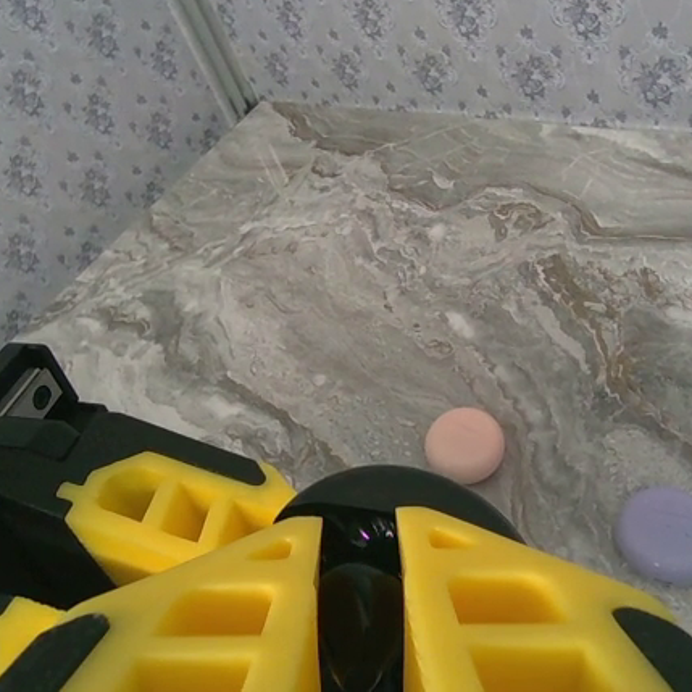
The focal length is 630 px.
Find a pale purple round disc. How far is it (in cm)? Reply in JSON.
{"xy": [670, 536], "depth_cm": 31.7}
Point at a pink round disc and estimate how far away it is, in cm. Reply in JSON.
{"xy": [463, 444], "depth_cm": 38.8}
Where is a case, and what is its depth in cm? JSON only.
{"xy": [383, 491], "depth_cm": 11.1}
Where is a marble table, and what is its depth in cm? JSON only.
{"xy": [479, 273], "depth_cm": 50.6}
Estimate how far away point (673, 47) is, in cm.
51.5
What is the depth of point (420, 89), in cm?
70.1
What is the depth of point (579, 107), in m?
0.604
